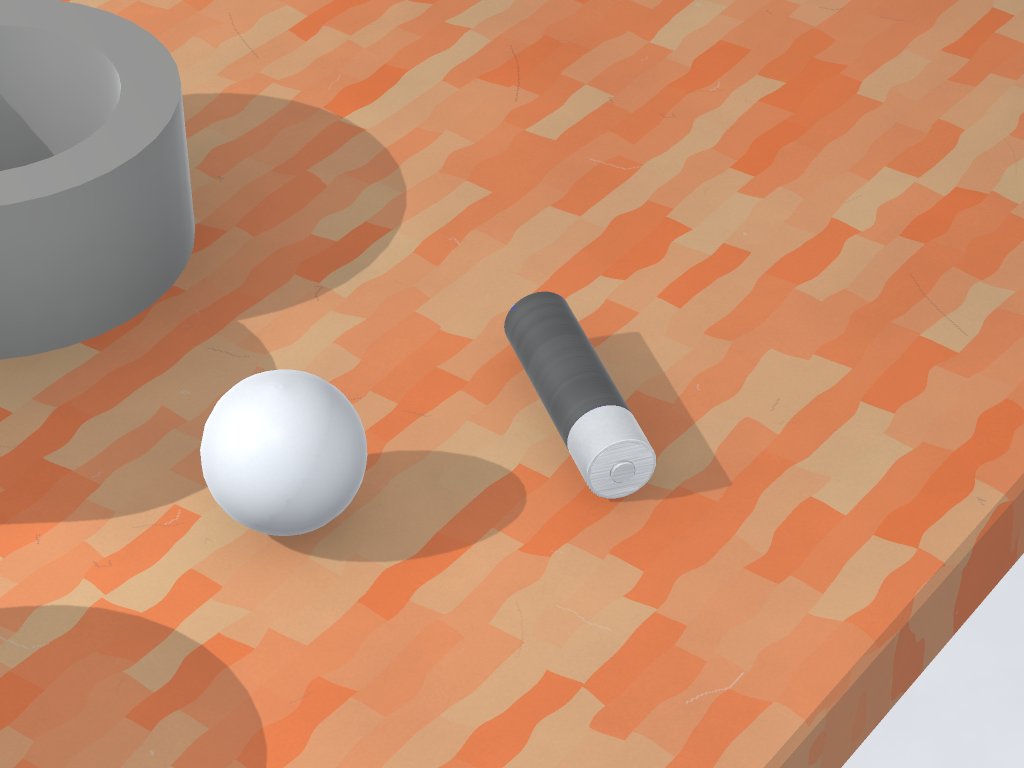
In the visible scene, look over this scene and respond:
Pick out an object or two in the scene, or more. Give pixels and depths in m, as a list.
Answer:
- battery (579,396): 0.642 m

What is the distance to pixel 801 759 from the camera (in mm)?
579

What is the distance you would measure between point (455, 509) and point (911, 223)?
0.176 m

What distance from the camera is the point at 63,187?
66.1cm

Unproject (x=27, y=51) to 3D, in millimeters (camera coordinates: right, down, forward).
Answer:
(-137, -94, 730)

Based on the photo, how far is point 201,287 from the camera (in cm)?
70.9

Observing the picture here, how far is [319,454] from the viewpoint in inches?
23.77

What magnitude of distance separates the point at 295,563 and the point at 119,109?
14.6 centimetres

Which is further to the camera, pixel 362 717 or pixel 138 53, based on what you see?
pixel 138 53

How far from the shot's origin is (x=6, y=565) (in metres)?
0.620

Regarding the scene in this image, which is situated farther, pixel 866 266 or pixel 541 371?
pixel 866 266

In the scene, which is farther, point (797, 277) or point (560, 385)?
point (797, 277)

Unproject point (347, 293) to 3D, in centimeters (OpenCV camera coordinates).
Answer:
(-4.5, -2.5, 70.6)

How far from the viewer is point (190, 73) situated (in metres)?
0.797

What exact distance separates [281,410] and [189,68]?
0.226m

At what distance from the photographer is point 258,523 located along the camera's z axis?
611mm

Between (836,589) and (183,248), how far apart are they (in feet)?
0.698

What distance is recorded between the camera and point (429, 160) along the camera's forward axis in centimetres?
75.8
